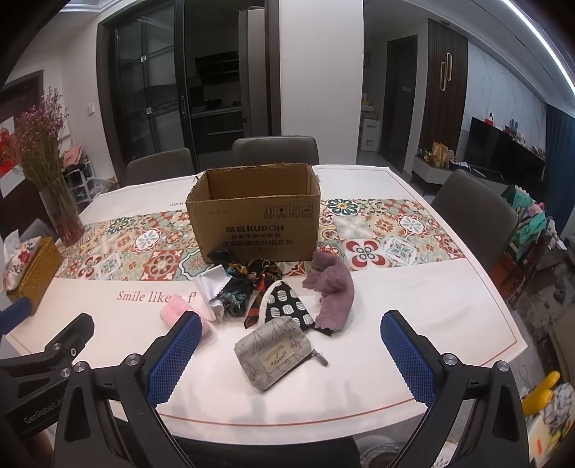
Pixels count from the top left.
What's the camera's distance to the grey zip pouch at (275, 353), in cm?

About 27.8 centimeters

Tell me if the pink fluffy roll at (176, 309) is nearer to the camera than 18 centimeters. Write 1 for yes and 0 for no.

0

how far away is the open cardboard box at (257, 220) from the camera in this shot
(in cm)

About 38.0 centimeters

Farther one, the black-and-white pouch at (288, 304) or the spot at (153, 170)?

The spot at (153, 170)

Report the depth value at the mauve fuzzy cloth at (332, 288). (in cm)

About 35.8 centimeters

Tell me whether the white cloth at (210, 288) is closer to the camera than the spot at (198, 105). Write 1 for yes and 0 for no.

1

